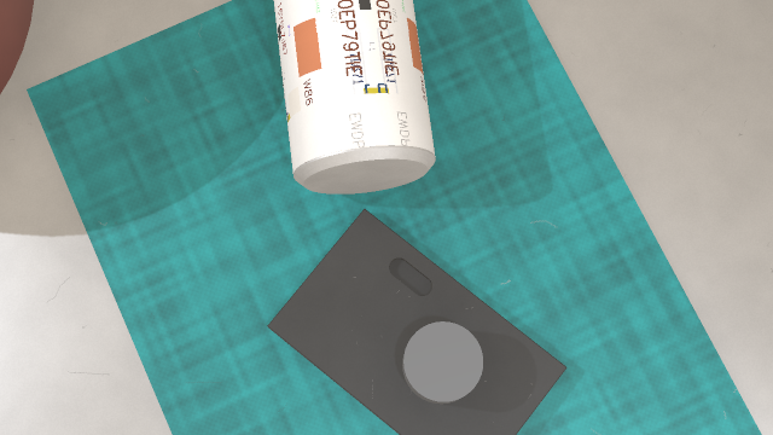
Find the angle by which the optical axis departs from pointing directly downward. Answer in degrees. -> 12
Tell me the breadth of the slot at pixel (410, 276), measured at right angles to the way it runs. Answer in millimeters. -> 10
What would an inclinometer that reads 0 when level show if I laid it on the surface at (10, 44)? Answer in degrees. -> 89
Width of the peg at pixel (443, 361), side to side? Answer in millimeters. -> 36
